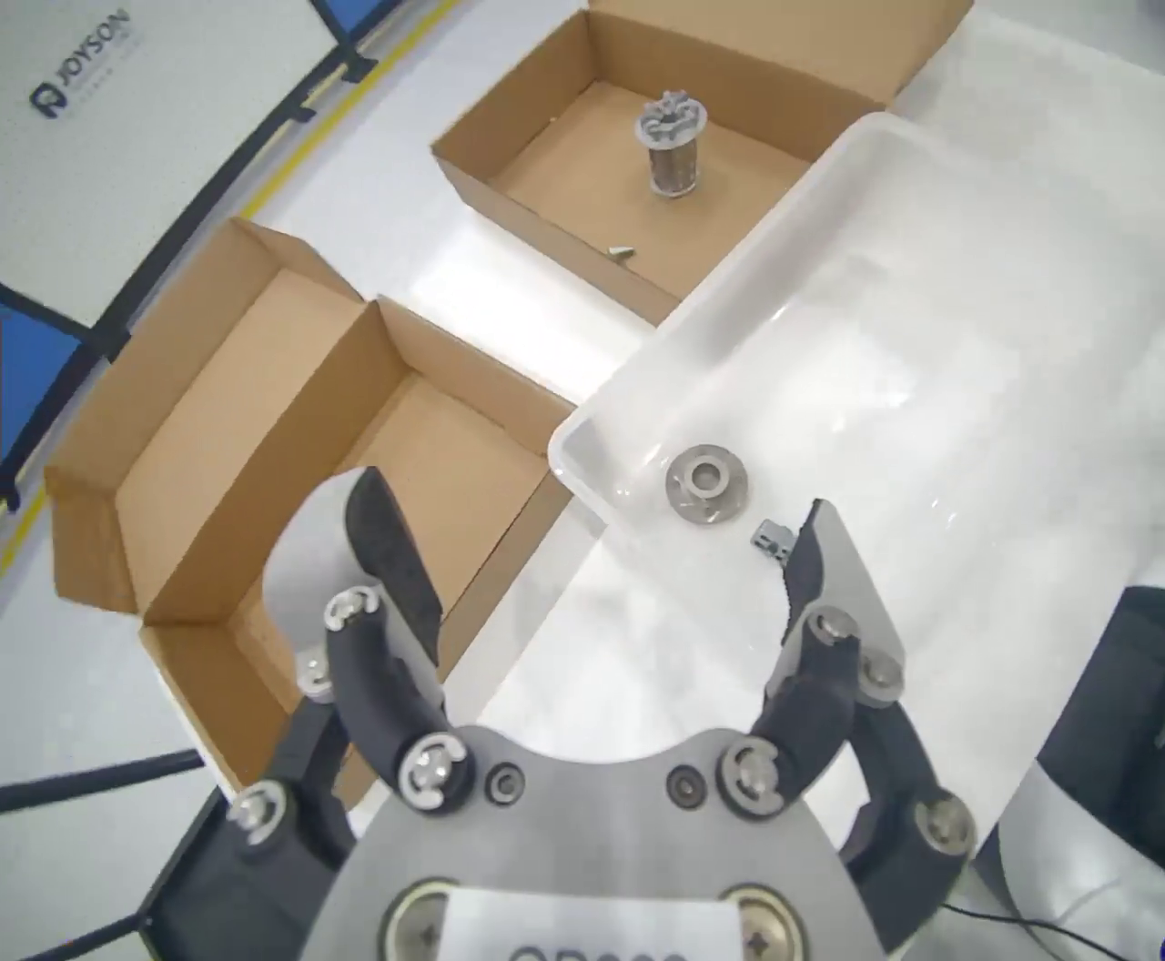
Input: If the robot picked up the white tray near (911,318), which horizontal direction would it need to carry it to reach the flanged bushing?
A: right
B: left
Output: B
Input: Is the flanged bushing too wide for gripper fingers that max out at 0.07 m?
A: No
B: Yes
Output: A
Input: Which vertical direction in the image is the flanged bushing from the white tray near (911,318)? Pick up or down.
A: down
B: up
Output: A
